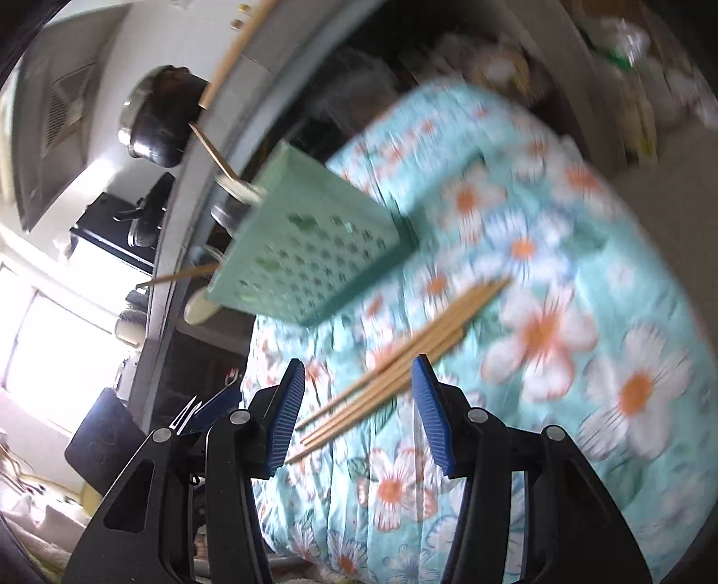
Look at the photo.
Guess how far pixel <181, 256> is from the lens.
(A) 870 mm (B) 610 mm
(B)
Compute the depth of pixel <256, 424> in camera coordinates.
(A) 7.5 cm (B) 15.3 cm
(A)
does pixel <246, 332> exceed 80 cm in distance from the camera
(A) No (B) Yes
(B)
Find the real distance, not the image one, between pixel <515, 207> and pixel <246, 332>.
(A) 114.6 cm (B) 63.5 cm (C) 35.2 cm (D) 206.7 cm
(A)
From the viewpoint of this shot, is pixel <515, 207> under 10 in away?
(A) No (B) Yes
(B)
